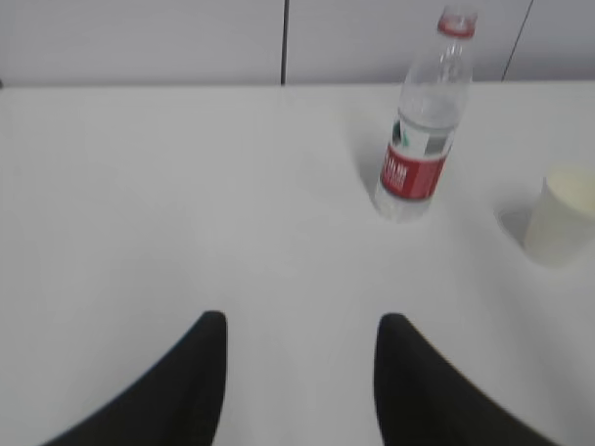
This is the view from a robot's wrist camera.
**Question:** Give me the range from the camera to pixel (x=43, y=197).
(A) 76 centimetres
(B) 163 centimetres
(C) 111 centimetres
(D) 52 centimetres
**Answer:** D

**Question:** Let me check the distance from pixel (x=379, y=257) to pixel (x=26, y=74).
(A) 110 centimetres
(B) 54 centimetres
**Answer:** B

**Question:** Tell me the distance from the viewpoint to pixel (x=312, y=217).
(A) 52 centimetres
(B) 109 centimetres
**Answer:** A

